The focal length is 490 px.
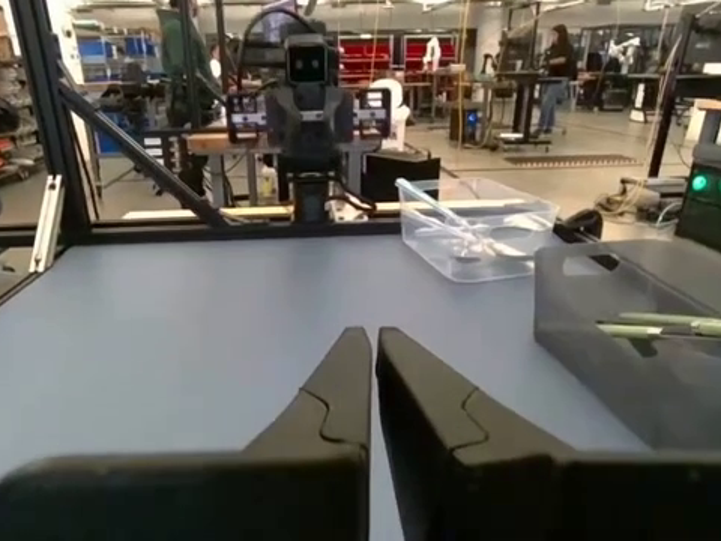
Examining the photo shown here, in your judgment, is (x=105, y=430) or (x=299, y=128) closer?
(x=105, y=430)

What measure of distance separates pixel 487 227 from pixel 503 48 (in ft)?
16.64

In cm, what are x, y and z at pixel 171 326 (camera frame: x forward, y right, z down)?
(47.7, -19.1, 5.7)

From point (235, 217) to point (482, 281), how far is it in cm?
37.8

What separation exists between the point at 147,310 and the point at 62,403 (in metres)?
0.16

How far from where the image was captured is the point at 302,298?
1.783 ft

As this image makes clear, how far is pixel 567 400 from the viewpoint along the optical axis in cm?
38.0

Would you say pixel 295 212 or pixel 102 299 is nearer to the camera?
pixel 102 299

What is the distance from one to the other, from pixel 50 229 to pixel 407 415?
73.1 cm

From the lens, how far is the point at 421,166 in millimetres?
2689

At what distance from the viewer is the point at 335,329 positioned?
0.48m

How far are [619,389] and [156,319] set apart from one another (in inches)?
16.43

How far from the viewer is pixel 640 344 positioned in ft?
1.32

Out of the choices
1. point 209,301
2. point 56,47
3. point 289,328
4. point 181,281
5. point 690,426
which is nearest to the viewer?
point 690,426

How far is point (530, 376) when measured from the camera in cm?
40.8

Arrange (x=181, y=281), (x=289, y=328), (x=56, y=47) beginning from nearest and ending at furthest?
1. (x=289, y=328)
2. (x=181, y=281)
3. (x=56, y=47)

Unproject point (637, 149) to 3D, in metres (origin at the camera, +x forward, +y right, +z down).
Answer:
(4.709, 2.551, -1.121)

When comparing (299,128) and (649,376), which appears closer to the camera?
(649,376)

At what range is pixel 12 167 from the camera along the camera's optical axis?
3.59m

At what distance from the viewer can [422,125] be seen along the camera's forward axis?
5.49 m

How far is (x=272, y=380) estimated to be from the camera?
0.40m

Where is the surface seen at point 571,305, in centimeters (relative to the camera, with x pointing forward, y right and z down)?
(40.2, 16.7, 2.8)

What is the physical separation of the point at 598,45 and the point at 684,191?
261.3 centimetres
